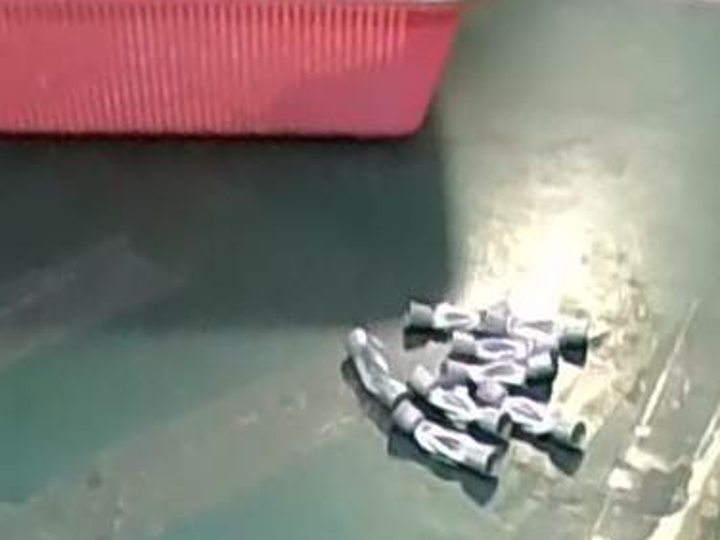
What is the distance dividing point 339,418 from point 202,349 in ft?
0.208

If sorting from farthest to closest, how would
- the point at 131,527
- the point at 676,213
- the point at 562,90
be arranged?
the point at 562,90 > the point at 676,213 > the point at 131,527

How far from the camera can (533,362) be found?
460 mm

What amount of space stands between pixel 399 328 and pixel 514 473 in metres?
0.080

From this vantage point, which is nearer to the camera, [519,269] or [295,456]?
[295,456]

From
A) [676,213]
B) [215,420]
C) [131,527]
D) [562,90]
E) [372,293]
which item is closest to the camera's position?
[131,527]

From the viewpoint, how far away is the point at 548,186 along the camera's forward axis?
1.870ft

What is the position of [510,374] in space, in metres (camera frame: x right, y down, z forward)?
(0.049, 0.034, 0.455)

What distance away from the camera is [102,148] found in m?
0.585

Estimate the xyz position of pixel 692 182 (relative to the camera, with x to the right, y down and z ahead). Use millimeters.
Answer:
(139, -36, 582)

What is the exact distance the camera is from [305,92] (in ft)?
1.859

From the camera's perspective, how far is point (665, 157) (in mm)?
589

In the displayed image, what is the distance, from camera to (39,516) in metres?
0.396

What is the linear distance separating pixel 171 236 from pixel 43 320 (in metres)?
0.068

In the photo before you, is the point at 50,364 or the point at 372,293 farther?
the point at 372,293

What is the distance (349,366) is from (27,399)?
10.7 cm

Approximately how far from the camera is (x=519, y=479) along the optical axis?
1.375 ft

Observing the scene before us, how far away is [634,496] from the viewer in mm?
413

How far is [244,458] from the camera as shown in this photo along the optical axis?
419 mm

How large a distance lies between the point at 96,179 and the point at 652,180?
9.03 inches

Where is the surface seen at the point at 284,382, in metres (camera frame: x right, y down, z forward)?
(-0.025, 0.037, 0.454)

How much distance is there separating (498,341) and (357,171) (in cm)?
13.3

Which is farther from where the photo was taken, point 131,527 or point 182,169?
point 182,169
